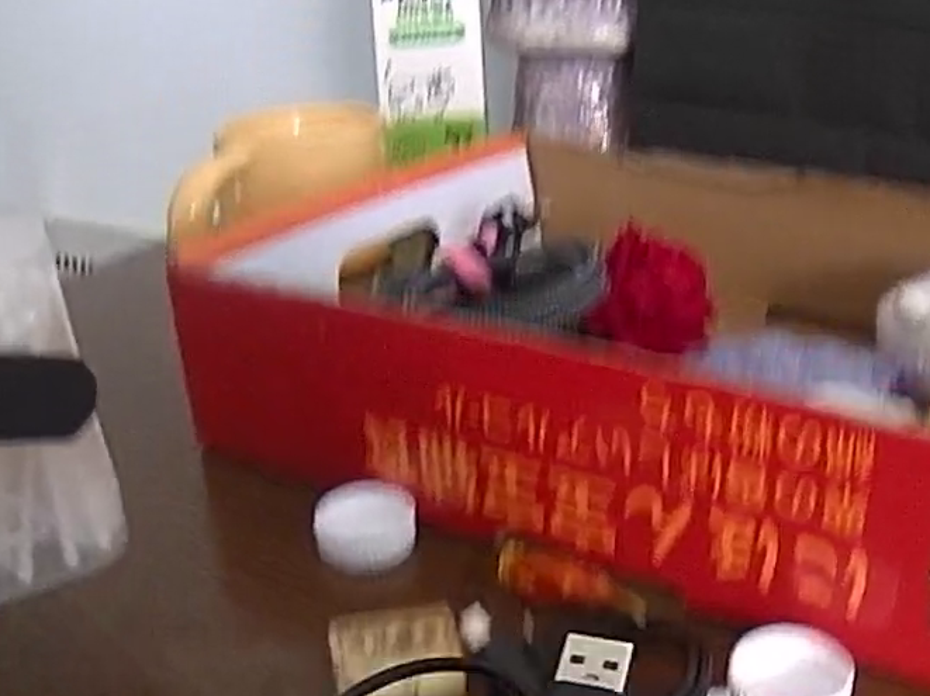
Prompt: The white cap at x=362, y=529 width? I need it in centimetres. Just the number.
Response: 3.0

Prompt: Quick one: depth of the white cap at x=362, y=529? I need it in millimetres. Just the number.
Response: 296

